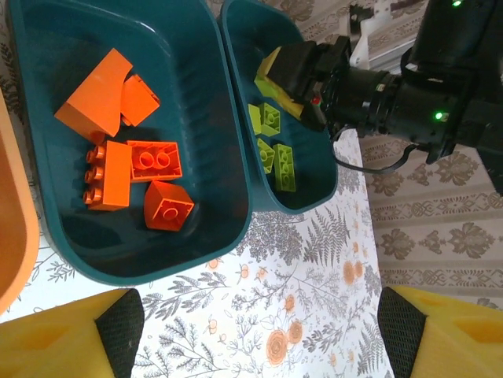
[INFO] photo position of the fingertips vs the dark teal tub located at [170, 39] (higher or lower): lower
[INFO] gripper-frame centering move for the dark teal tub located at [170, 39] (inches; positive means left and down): [3, -3]
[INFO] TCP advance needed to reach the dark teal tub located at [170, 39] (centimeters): 27
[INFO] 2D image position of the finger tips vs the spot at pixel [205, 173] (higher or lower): lower
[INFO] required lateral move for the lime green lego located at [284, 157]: right
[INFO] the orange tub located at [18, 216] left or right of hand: left
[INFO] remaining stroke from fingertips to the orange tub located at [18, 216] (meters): 0.07
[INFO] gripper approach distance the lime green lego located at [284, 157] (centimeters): 33
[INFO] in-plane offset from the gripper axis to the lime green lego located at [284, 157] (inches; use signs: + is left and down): [-1, 3]
